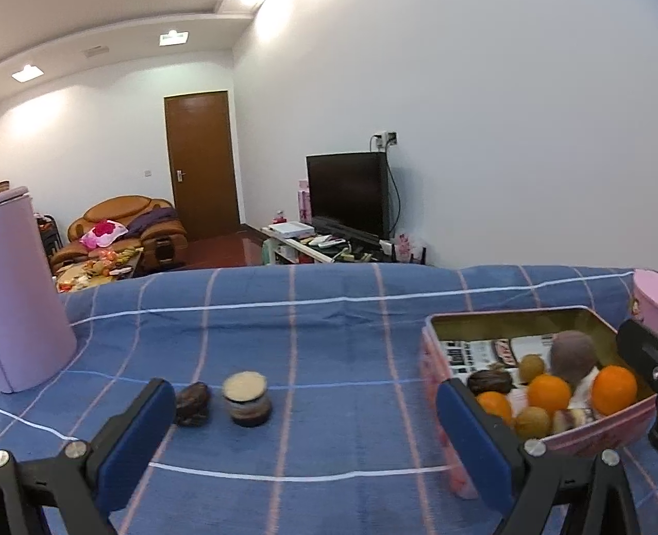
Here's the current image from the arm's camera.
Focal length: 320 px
Prompt: nearer the camera? the surface at (x=539, y=359) or the surface at (x=496, y=199)
Options: the surface at (x=539, y=359) | the surface at (x=496, y=199)
Response: the surface at (x=539, y=359)

Prompt: How far into the scene is the surface at (x=569, y=309), counting from the camera?
Options: 259 mm | 538 mm
Response: 259 mm

Prompt: Camera distance of the surface at (x=357, y=377)?
Options: 513 mm | 259 mm
Response: 259 mm

Prompt: What's the range from the camera to the surface at (x=377, y=345)?
Options: 195 mm | 286 mm | 419 mm | 613 mm
Response: 286 mm

Prompt: How big is the depth gap between the surface at (x=169, y=120) and the surface at (x=239, y=506)?
Options: 1585 mm | 7050 mm | 3343 mm | 752 mm
Response: 3343 mm

